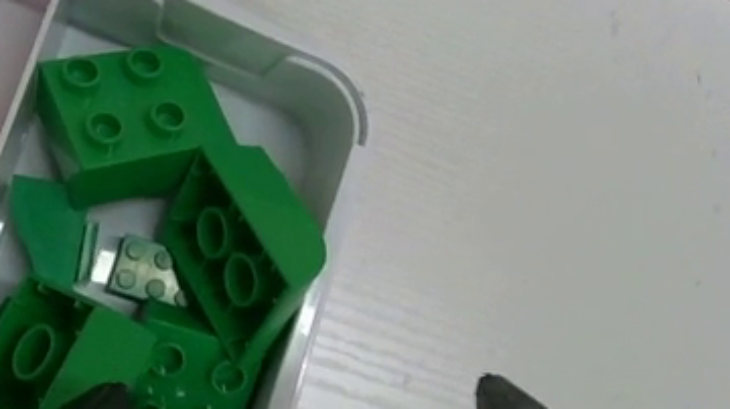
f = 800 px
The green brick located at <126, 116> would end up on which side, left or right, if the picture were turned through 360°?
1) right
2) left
2
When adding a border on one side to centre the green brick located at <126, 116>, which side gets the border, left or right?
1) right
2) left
2
